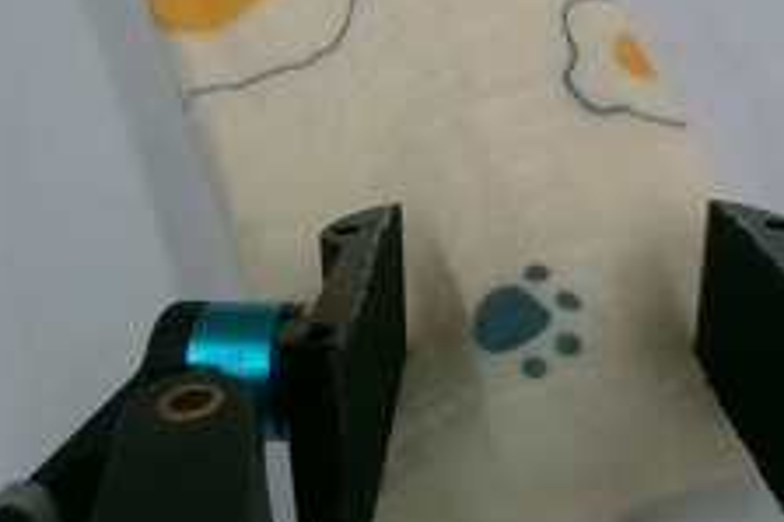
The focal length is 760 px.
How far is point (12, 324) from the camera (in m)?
0.131
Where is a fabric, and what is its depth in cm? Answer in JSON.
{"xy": [411, 64], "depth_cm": 14.1}
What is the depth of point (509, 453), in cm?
9.3
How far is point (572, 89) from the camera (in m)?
0.123
